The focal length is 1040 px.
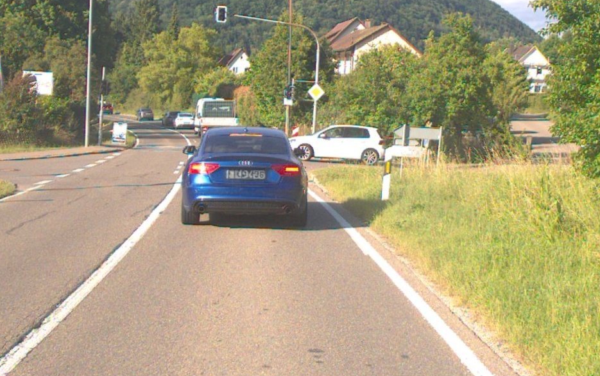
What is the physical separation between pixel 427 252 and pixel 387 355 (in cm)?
454

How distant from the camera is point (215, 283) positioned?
967 centimetres

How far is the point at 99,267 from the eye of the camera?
10551 mm

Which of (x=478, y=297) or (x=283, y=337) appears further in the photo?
(x=478, y=297)

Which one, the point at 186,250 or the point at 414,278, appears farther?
the point at 186,250

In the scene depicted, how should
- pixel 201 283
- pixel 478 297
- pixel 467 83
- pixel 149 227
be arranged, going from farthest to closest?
1. pixel 467 83
2. pixel 149 227
3. pixel 201 283
4. pixel 478 297

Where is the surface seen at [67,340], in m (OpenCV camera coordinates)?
(-1.59, 0.99, 7.22)

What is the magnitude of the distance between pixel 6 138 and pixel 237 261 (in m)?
35.2

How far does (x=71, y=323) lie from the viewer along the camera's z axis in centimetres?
781

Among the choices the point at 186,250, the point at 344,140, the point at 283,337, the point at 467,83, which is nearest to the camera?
the point at 283,337

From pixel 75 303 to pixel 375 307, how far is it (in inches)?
97.1

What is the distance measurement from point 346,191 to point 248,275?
33.2ft

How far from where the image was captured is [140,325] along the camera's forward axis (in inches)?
309

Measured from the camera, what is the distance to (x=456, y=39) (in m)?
47.6

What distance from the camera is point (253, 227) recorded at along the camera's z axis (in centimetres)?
1468

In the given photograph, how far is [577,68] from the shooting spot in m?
15.6

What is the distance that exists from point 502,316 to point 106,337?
2936 mm

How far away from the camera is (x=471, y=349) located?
7062 millimetres

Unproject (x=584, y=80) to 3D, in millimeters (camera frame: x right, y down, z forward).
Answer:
(4442, -1595, 16011)

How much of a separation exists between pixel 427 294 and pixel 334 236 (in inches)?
181

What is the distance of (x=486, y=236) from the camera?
11.6 m

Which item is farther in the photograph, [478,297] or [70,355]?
[478,297]

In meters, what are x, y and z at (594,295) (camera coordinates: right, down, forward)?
(2.26, 0.78, 7.98)
